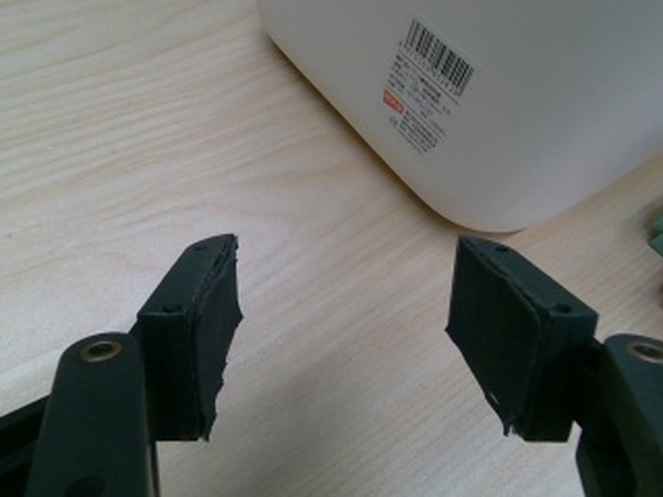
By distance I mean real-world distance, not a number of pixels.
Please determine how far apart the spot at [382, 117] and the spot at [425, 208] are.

Around 4.0cm.

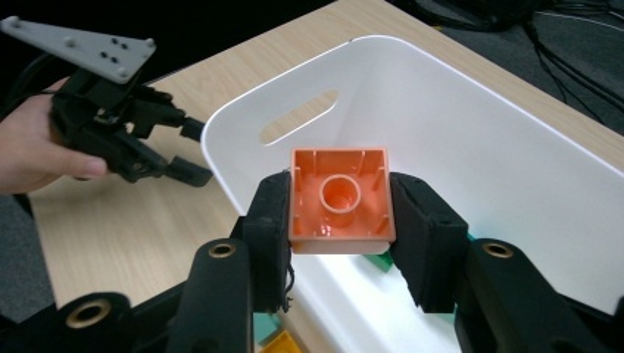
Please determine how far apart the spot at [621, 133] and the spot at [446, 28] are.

Around 84.8cm.

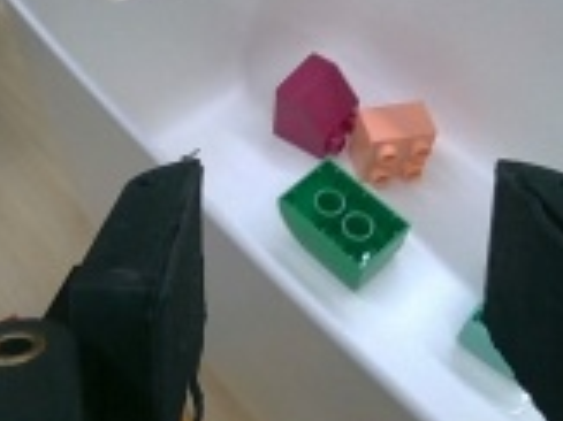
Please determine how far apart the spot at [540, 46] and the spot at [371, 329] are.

Around 13.6cm.

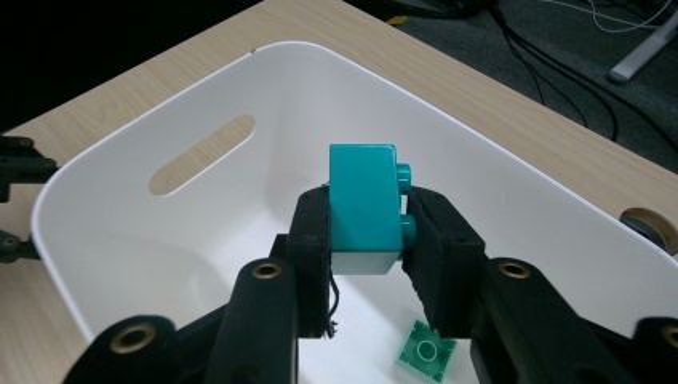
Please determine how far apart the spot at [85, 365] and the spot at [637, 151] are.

Around 157.3cm.

